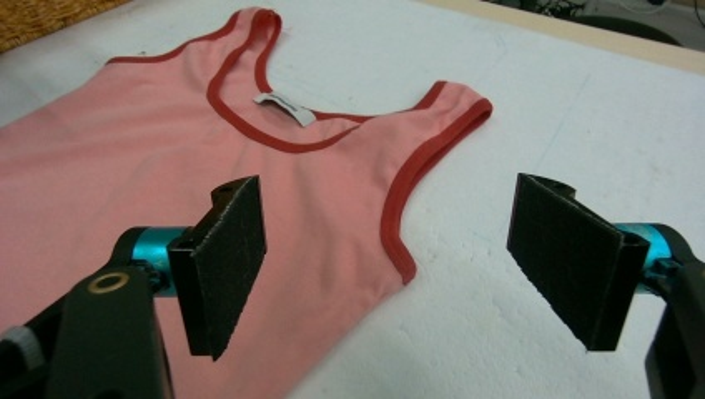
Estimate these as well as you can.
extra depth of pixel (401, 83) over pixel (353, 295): 4.8 inches
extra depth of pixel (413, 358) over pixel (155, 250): 3.4 inches
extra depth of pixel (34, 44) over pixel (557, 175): 6.0 inches
